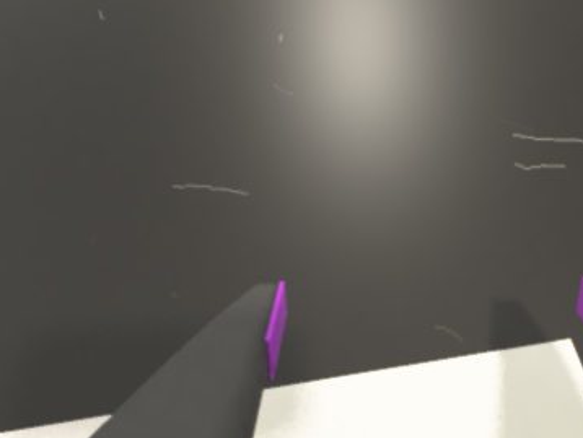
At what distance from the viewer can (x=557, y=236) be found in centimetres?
15.4

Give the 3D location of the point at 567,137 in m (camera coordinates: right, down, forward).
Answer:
(0.096, -0.028, 0.177)

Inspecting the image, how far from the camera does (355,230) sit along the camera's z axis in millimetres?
169

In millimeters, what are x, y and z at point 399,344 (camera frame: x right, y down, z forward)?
(31, 35, 143)

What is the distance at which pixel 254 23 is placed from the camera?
248 millimetres

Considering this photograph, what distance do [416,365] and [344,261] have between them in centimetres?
4.1

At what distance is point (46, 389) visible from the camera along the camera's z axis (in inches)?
6.11

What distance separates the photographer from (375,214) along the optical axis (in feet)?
0.56

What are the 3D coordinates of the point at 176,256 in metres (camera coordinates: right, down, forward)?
(-0.037, 0.013, 0.176)

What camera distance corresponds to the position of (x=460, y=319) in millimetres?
144

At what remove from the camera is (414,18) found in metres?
0.23

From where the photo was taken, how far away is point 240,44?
0.24 meters

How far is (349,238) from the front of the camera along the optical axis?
0.17 metres
